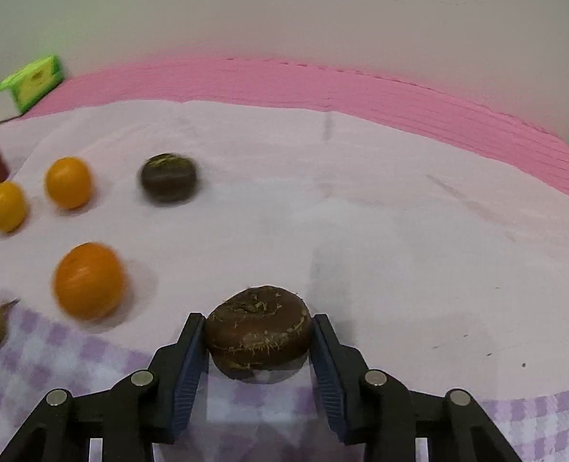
Could you estimate how far the surface at 439,370 is from the camera, in m? Return JSON. -> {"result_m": 0.118}
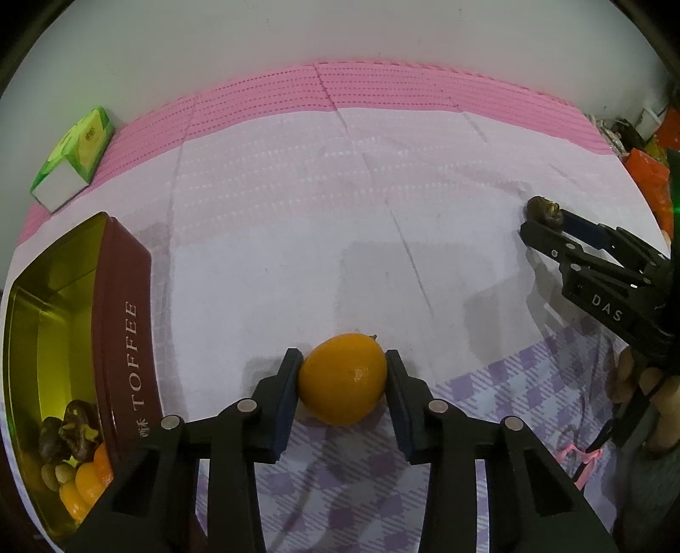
Could you estimate how far the surface at 507,273 is from the camera, in m? Return JSON. -> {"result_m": 0.147}
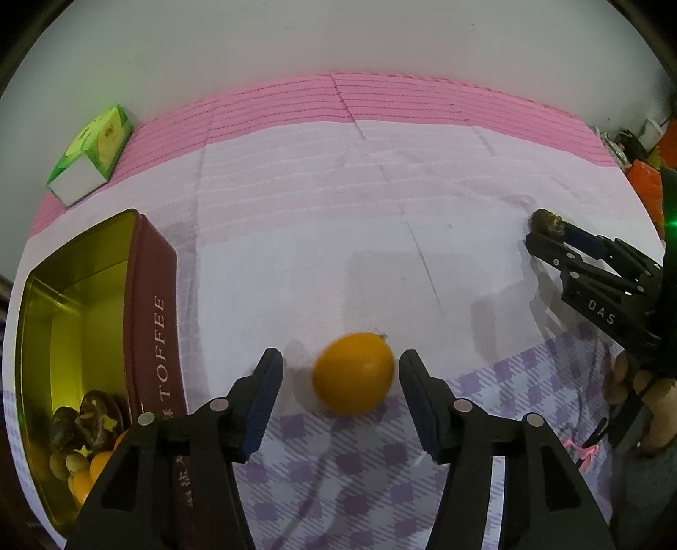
Could you estimate how far the surface at 184,339 is from the camera, in m? Return JSON. -> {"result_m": 0.137}
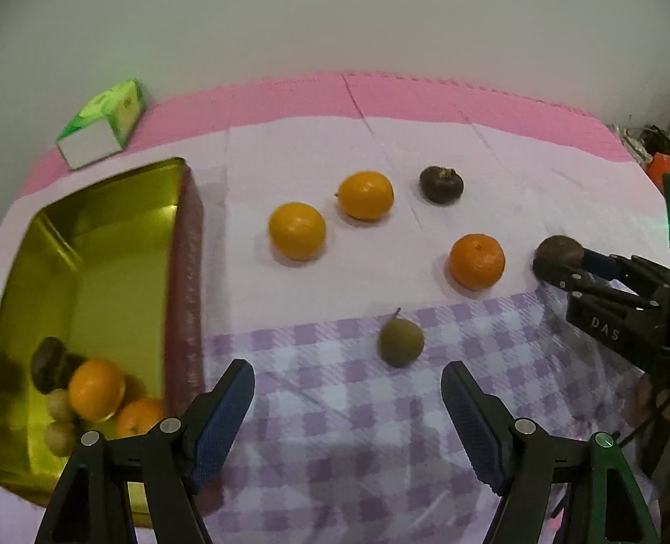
Could you estimate how far the surface at 390,223 is from the camera, in m? Return JSON. -> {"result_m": 0.225}
